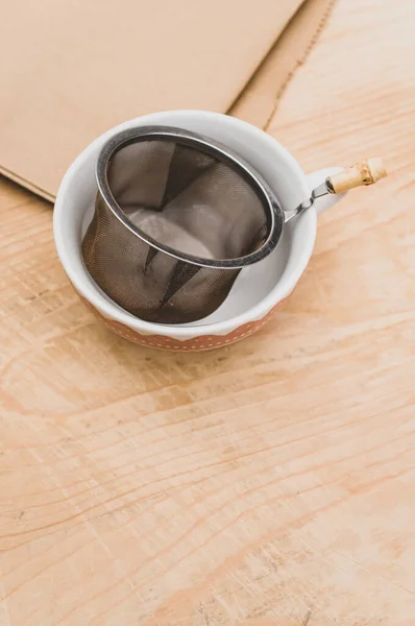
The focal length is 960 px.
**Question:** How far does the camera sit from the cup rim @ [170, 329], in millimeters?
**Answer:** Around 297 millimeters.

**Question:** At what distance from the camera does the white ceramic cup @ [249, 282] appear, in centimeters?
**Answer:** Around 34.0 centimeters.

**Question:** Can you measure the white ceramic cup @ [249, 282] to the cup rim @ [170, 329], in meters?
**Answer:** Around 0.053 meters.

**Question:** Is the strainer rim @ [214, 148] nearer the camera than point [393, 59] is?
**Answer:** Yes.

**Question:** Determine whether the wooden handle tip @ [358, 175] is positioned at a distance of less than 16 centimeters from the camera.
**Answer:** No.

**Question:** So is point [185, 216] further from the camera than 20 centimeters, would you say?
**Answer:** Yes.

